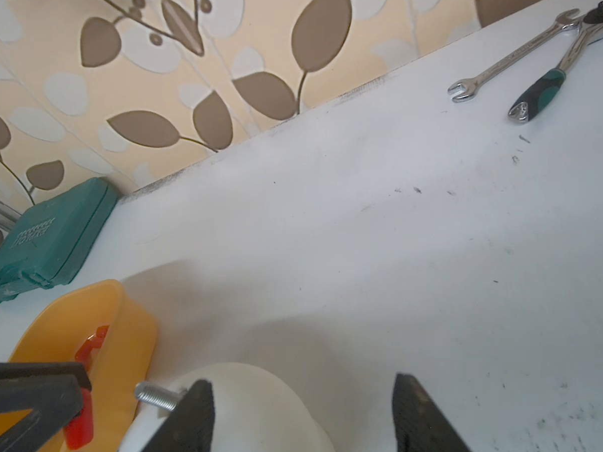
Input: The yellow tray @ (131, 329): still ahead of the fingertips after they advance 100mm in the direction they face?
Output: Yep.
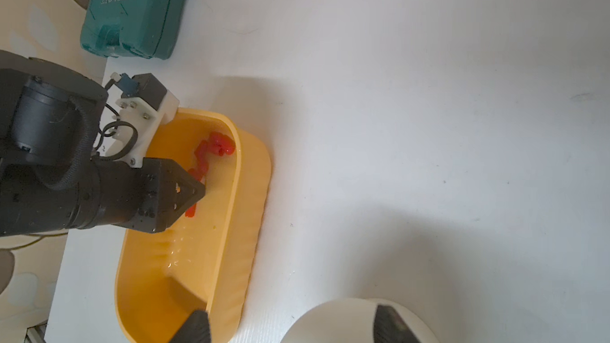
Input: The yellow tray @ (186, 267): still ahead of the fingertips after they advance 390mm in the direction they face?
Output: Nope.
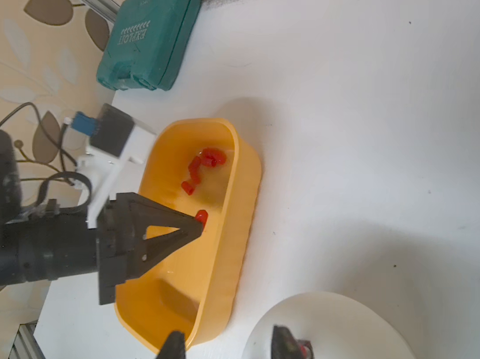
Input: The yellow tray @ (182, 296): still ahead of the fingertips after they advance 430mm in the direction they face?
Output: Nope.
